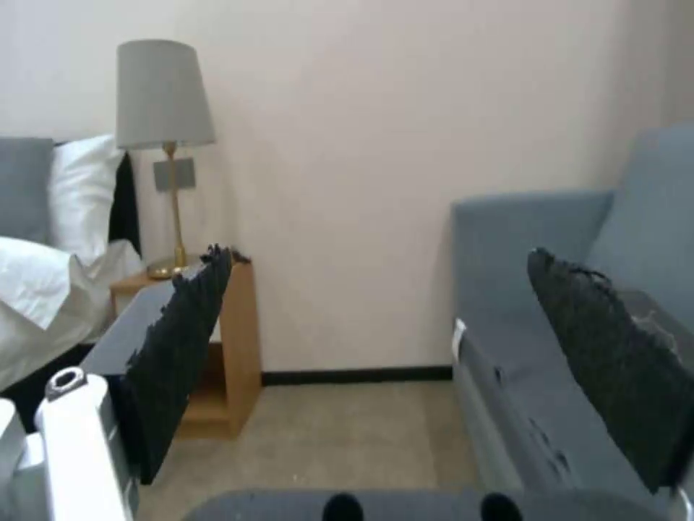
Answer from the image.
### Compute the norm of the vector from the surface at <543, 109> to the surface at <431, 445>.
Just about 1.01 m.

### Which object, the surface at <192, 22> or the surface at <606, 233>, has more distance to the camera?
The surface at <192, 22> is farther.

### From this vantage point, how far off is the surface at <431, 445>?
1.14 m, roughly.

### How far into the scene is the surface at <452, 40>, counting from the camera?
Somewhere near 1.30 m.

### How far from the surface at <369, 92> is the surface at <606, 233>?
It's about 0.88 m.

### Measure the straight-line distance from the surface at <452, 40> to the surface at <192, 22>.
Around 1.00 m.

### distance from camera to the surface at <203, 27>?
Approximately 1.37 m.

